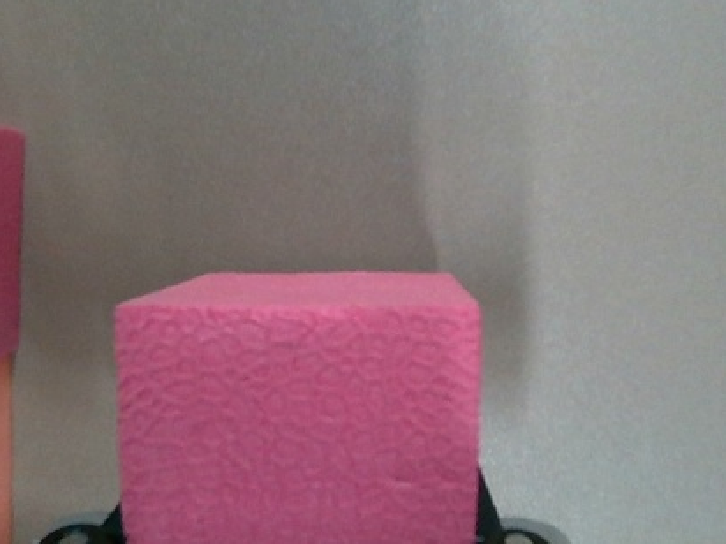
Operator: What is the distance between the camera and the pink block located at 298,456? Round it. Don't use digits.
Robot: Four inches
Operator: How far is point 355,453 from me, looking through this camera? Round it. Don't use digits.
Robot: Four inches
Operator: What is the true 3D distance from point 402,147 to the pink block located at 298,456? Round it. Don't use digits.
Robot: Four inches
Operator: Estimate depth: point 603,249. Round it. Don't use digits.
Robot: Seven inches
Operator: How far from the camera would you say point 50,43 is? Round it. Don't use digits.
Robot: Seven inches
Operator: Tell me how far into the scene point 189,145 sits, measured from the camera. Round it. Don't use digits.
Robot: Seven inches
Operator: At what distance from the camera does point 709,317 appear? Round it. Don't use digits.
Robot: Seven inches
Operator: Estimate the distance between the camera and point 585,27. Round it. Don't use digits.
Robot: Seven inches
